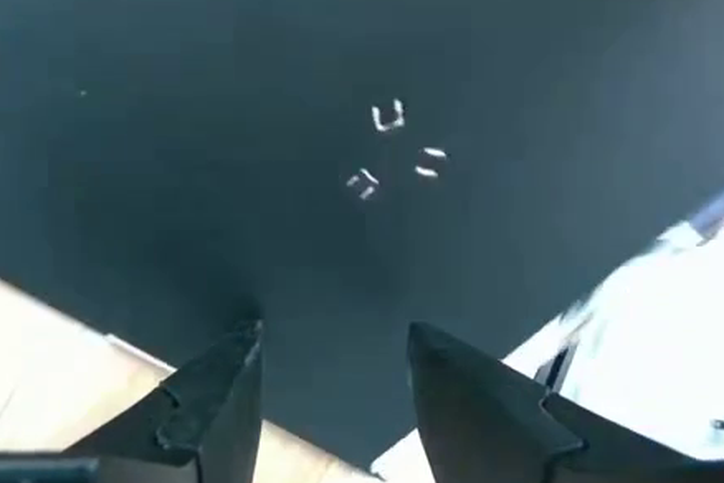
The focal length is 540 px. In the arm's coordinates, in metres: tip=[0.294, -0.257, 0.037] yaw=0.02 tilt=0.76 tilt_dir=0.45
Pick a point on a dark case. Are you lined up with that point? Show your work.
Dark case: at (253, 164)
Where the gripper would land if it went straight down: (272, 329)
Offset right in the picture ≈ -0.011 m
Offset up in the picture ≈ 0.037 m
Picture right, in the arm's axes = (cos(yaw), sin(yaw)) = (cos(0.02), sin(0.02)) = (1.000, 0.020)
Picture up, in the arm's axes = (-sin(yaw), cos(yaw)) = (-0.020, 1.000)
Move = offset right × picture right + offset up × picture up = -0.011 × (1.000, 0.020) + 0.037 × (-0.020, 1.000) = (-0.012, 0.037) m
Target = tip + move = (0.294, -0.257) + (-0.012, 0.037) = (0.282, -0.220) m
Distance to move = √((-0.012)² + 0.037²) = 0.039 m
Lined up (within 0.02 m)? 0.039 ≥ 0.02, so no
